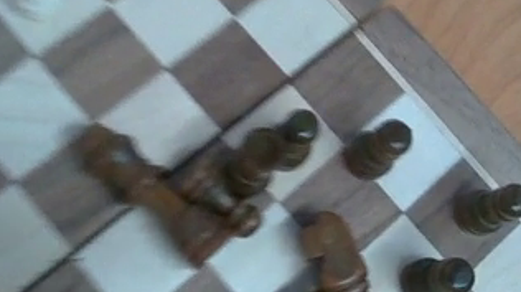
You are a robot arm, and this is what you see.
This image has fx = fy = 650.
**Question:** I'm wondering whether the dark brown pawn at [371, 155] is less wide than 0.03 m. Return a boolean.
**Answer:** True

